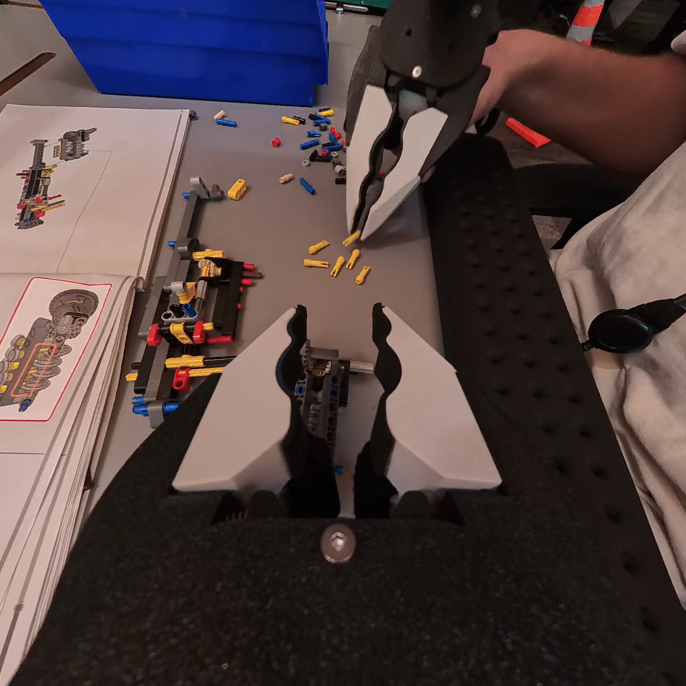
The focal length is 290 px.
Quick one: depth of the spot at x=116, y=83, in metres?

roughly 0.348 metres

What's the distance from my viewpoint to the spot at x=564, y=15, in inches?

roughly 104.4 inches

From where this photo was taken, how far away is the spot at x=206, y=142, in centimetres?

roughly 32.5 centimetres

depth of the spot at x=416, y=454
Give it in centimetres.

roughly 6.8 centimetres

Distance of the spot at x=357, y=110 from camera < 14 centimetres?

no

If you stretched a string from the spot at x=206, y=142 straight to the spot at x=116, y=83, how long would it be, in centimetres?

roughly 15.1 centimetres

